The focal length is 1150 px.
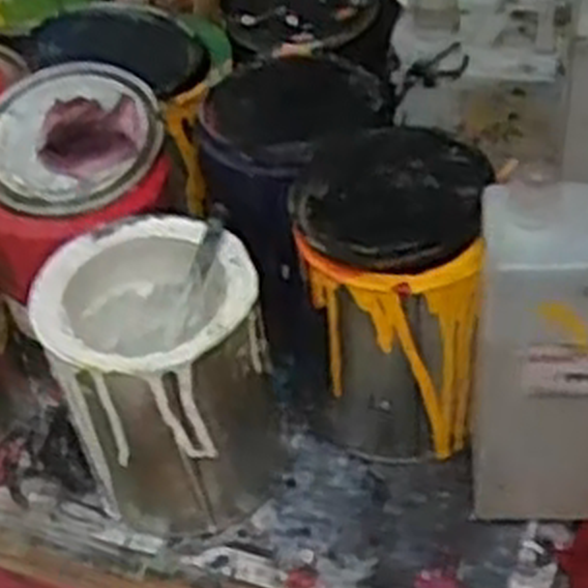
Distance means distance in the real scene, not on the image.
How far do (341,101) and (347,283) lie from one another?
4.92 inches

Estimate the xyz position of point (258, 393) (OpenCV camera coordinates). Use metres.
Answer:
(-0.019, 0.053, 0.606)

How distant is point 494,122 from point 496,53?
3.5cm

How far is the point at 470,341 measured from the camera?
0.592m

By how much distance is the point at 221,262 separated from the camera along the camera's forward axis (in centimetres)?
59.2

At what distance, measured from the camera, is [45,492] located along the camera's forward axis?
663 mm

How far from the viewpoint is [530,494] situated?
1.963 ft

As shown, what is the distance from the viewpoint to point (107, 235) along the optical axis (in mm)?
609

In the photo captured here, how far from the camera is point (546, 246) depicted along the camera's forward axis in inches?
19.70

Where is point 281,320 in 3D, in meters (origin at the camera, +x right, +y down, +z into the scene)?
(-0.007, 0.016, 0.704)

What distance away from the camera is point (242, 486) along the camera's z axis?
25.38 inches

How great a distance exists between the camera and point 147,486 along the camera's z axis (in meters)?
0.629

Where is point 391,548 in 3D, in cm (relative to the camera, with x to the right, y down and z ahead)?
(5.3, 13.8, 61.6)

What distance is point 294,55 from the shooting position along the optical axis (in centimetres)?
69.4

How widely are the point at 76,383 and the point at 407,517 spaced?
0.197 m

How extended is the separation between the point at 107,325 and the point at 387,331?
16.1 centimetres
